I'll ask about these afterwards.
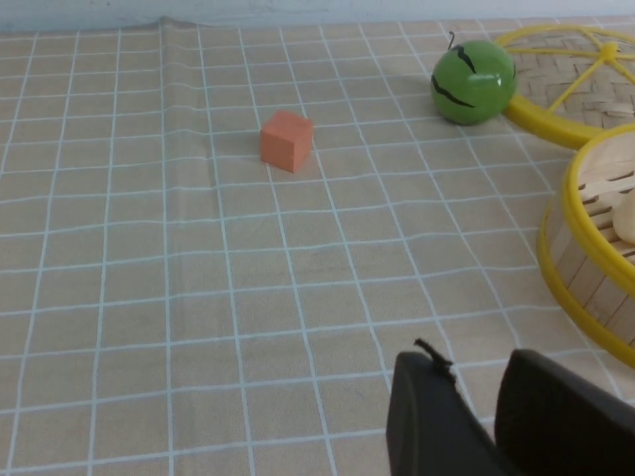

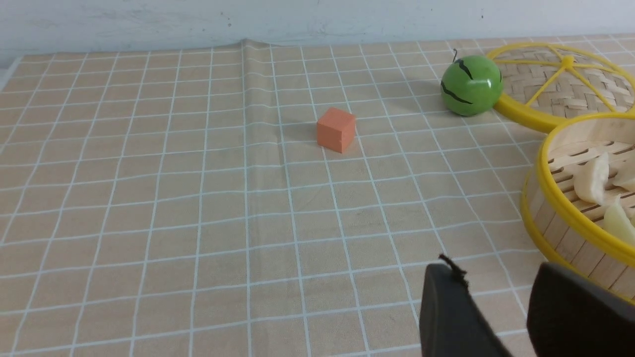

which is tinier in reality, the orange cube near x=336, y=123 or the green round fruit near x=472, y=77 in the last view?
orange cube
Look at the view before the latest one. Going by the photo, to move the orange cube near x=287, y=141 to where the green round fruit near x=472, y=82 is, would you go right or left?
right
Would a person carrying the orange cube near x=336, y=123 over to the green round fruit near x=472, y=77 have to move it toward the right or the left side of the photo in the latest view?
right
